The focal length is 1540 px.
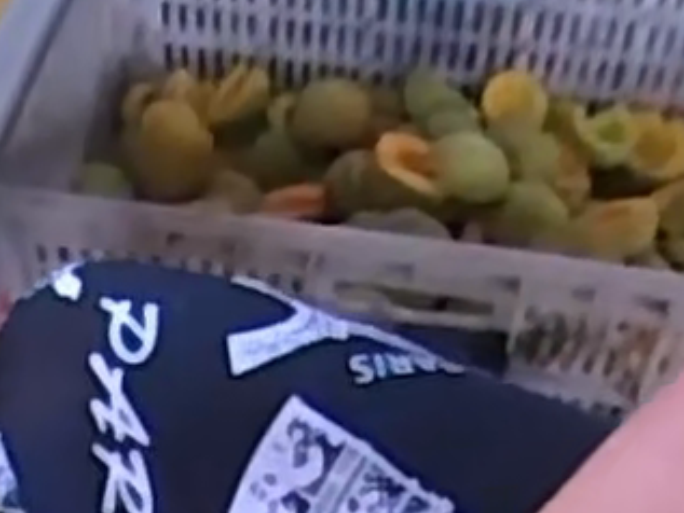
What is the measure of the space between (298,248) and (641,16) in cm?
37.9

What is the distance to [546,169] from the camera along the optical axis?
1.033 metres

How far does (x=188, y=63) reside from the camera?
1185 millimetres

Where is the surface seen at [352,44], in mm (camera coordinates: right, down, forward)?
(8, -157, 1141)

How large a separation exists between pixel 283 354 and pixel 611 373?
398 mm

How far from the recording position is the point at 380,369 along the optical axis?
20.51 inches

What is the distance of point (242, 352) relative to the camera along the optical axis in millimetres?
515

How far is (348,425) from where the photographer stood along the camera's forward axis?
0.500 metres

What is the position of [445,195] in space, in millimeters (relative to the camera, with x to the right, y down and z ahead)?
(67, -39, 990)

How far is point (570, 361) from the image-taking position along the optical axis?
87.9 cm

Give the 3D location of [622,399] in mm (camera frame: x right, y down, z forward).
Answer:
(162, 83, 885)

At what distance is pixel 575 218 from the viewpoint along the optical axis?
1012 millimetres

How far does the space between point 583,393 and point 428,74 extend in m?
0.342

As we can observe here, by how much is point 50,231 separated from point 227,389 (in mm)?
356

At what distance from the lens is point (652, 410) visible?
37.7 cm

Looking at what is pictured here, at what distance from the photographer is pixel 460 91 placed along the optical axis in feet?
3.705
